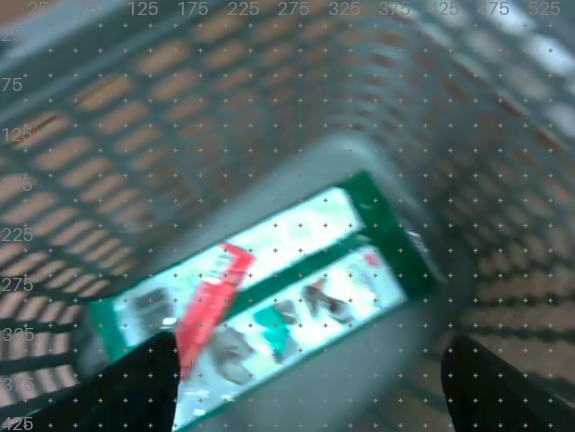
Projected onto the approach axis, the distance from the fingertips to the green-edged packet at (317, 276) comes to 9.3 in.
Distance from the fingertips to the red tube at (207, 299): 11.1 in.
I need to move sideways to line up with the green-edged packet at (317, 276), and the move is 0.4 in right.
